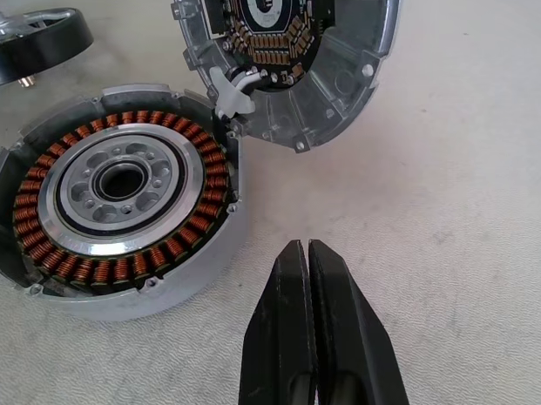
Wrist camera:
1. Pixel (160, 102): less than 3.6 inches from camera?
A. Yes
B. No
B
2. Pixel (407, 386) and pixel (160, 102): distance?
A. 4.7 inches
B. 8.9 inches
A
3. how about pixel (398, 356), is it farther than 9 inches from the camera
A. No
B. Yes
A
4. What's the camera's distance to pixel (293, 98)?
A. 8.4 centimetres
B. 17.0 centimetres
A
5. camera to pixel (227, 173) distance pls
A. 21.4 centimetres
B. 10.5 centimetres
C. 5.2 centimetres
B
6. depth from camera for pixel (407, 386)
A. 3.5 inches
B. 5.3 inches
A
